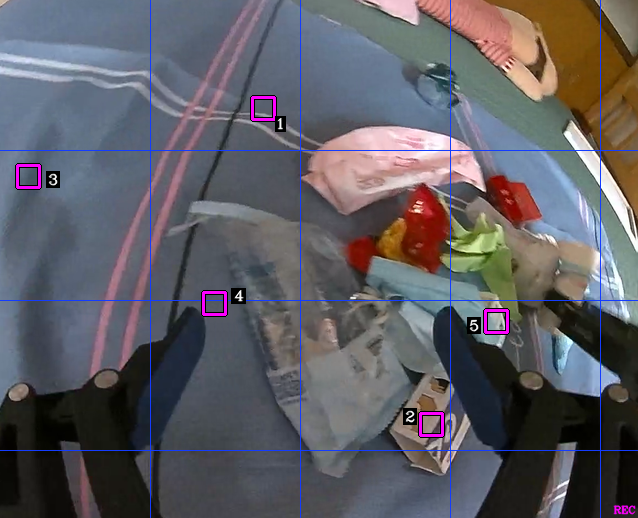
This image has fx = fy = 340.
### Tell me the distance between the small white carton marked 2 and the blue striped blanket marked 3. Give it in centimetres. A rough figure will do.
approximately 27cm

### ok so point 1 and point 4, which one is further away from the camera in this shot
point 1

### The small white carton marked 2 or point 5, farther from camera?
point 5

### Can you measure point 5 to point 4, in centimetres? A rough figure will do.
approximately 20cm

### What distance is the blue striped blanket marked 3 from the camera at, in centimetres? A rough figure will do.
approximately 14cm

